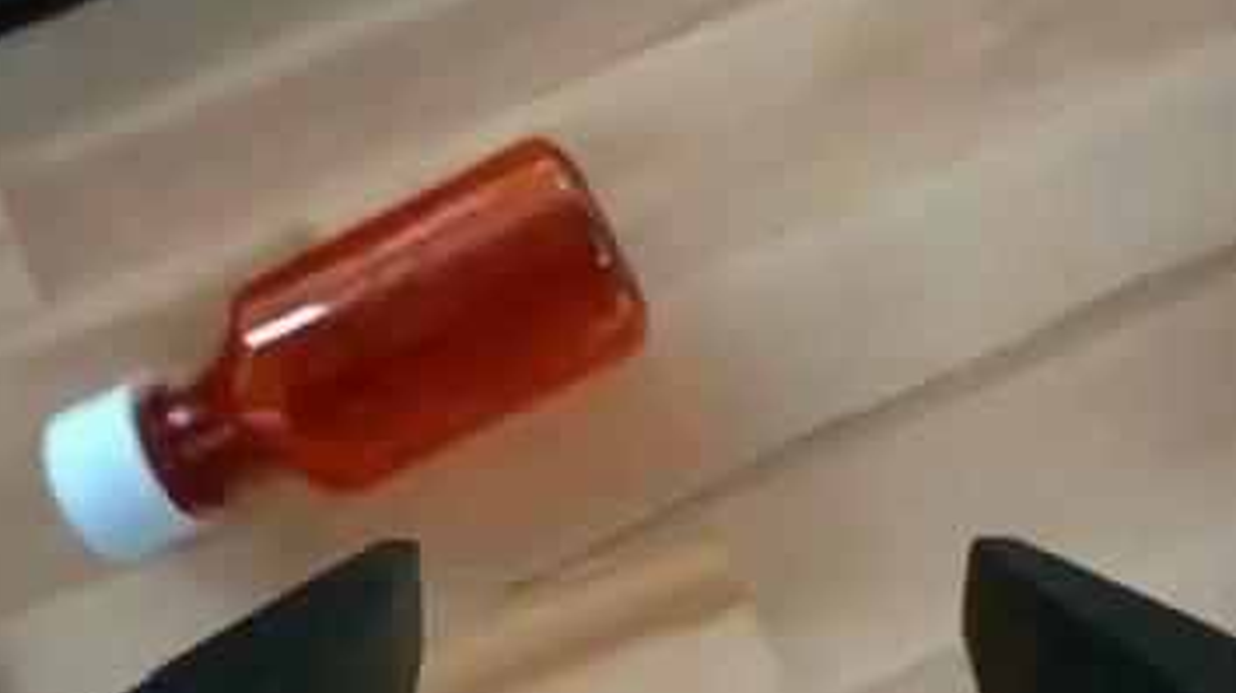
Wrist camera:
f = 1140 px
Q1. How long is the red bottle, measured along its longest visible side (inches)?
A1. 4.2

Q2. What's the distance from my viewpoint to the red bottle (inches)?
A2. 7.8

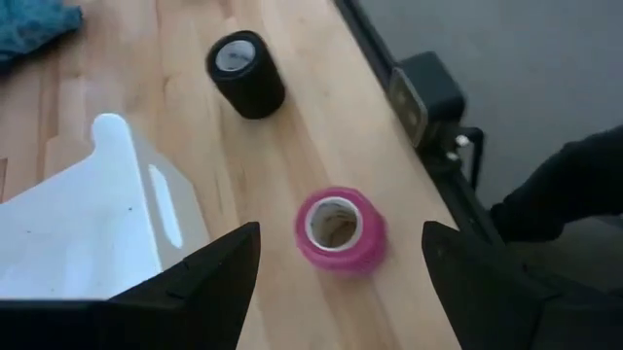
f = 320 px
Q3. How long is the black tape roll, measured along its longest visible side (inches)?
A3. 2.6

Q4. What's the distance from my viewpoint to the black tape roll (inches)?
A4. 8.8

